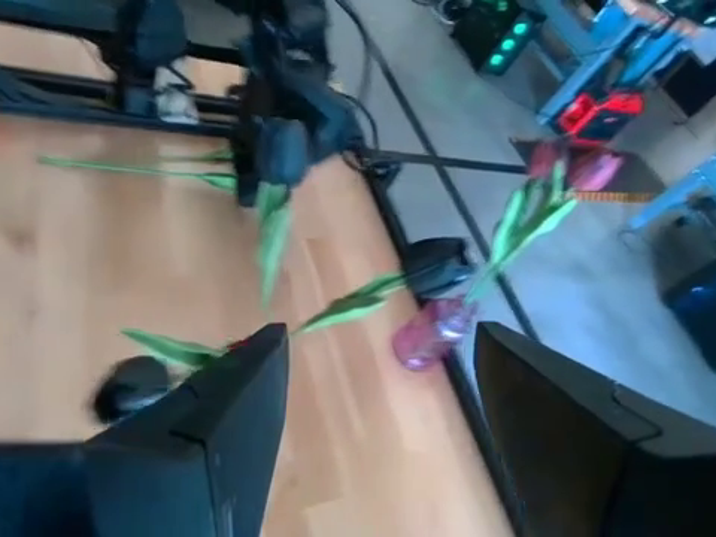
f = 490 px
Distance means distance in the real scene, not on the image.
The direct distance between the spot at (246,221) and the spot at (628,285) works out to 254.7 centimetres.
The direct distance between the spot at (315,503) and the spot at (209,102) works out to 59.1 centimetres.
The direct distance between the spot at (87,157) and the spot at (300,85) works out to 32.8 centimetres.
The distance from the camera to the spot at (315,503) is 48.8 centimetres.
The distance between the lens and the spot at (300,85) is 47.8 centimetres.
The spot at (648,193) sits 341.5 centimetres from the camera.
